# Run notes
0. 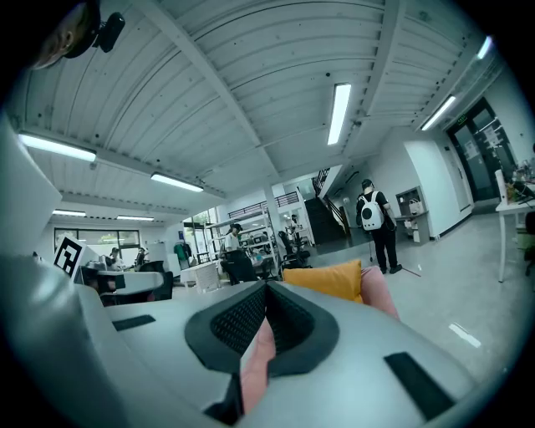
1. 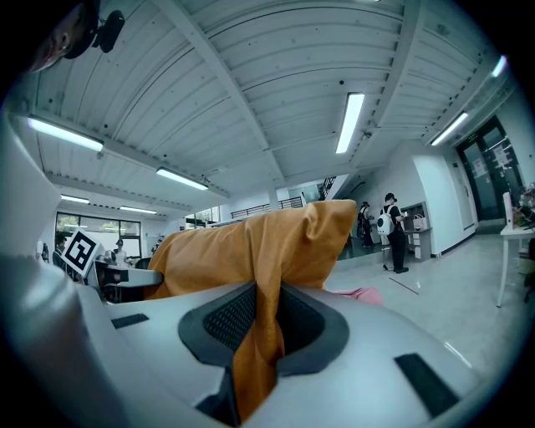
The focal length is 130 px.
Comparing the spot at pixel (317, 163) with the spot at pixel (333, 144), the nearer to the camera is the spot at pixel (333, 144).
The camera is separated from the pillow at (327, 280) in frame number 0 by 0.5 m.
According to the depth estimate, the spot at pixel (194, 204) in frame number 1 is 4.3 m from the camera.
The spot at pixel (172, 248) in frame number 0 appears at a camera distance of 4.6 m.
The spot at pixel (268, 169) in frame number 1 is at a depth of 3.0 m.
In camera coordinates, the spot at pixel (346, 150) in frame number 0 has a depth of 2.8 m.
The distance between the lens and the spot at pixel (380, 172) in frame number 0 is 3.0 m.
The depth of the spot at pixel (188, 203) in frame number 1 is 4.1 m.
